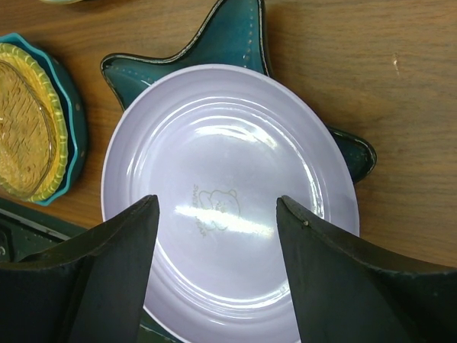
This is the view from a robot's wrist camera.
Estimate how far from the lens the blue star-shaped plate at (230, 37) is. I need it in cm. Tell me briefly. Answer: 20.0 cm, roughly.
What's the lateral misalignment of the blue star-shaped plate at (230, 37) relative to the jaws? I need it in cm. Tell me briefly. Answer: Maybe 0.9 cm to the right.
